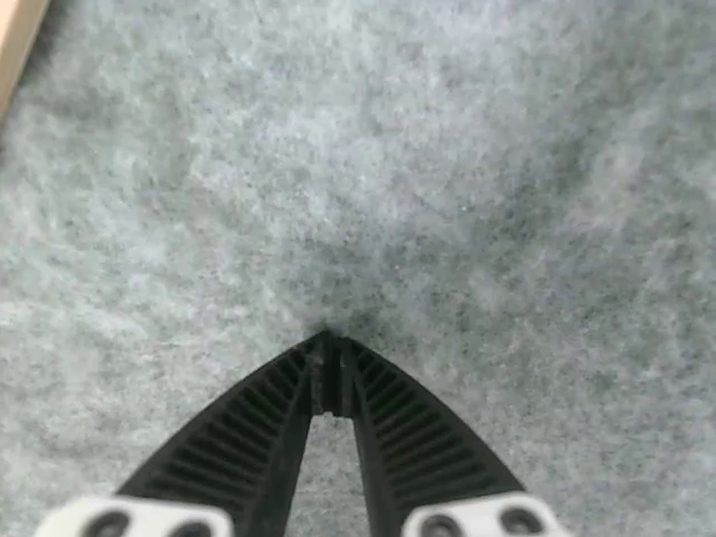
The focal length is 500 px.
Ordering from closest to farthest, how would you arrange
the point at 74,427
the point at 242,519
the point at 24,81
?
the point at 242,519, the point at 24,81, the point at 74,427

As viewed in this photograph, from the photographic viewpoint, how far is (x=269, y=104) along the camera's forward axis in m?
0.103

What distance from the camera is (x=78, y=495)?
12.8 cm

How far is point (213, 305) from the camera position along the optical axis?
0.114 meters

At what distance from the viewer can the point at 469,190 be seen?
10.9 centimetres

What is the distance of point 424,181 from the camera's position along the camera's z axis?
0.356ft

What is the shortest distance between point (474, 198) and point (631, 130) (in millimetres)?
35

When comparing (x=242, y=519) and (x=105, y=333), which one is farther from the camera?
(x=105, y=333)

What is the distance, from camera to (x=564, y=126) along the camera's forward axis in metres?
0.106

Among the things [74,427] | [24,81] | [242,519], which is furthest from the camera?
[74,427]

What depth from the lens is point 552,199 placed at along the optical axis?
0.110 m

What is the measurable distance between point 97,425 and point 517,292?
0.104m

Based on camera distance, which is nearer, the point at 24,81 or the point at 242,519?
the point at 242,519

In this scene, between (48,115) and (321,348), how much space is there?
7.3cm

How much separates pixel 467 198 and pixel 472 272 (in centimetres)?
1.7

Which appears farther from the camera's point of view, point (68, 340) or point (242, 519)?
point (68, 340)

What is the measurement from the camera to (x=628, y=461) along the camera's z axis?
0.420ft

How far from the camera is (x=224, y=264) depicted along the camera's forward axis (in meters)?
0.111

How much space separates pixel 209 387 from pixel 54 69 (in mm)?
74

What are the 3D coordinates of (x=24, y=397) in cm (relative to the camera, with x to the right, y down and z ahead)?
(-8.1, 3.0, 11.9)

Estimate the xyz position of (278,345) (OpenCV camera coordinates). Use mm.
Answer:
(-21, 18, 116)

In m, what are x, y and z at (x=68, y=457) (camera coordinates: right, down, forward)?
(-0.074, 0.046, 0.124)

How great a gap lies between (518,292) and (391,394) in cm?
3.8
